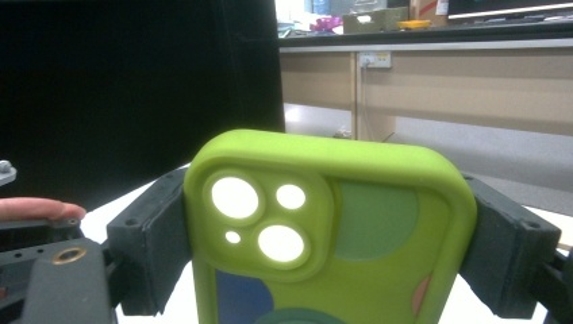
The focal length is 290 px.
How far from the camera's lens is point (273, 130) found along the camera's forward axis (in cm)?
154.8

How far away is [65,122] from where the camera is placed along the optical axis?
90.2 centimetres

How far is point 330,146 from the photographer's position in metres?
0.080

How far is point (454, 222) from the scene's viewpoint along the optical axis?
0.075 meters

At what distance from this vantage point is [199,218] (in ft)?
0.278

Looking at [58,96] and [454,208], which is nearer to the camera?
[454,208]

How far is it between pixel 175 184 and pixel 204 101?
1.450 meters

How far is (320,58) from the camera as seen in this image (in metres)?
1.761

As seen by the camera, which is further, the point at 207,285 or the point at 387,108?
the point at 387,108

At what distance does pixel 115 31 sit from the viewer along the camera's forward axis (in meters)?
1.042

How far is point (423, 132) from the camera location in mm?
2160

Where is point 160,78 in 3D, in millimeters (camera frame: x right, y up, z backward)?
(-521, 351, -1211)

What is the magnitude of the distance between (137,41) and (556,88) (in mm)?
1671

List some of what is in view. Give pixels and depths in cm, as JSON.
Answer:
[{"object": "case", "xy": [331, 228], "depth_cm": 8.0}]

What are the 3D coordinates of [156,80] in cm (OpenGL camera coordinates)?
(-53.0, 34.1, -119.3)

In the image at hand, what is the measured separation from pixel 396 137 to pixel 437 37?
1179 mm

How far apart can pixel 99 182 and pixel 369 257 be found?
1.140 m

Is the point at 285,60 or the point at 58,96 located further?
the point at 285,60
